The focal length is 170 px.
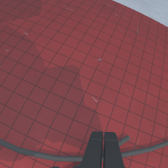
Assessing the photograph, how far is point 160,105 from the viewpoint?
17.1 centimetres

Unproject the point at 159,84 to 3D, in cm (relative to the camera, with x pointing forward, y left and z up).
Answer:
(18.6, -8.5, 0.0)

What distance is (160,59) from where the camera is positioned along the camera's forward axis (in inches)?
8.20

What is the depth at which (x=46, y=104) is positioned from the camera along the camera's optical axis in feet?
0.49

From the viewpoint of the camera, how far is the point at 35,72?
164 millimetres

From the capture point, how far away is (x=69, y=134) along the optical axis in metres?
0.14

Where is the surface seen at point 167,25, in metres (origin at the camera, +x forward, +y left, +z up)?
(0.259, -0.138, 0.100)

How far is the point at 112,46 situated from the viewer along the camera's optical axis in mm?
202

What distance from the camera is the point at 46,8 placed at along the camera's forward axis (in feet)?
0.72

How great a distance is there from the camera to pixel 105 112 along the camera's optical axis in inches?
6.14

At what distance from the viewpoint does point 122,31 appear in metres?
0.22
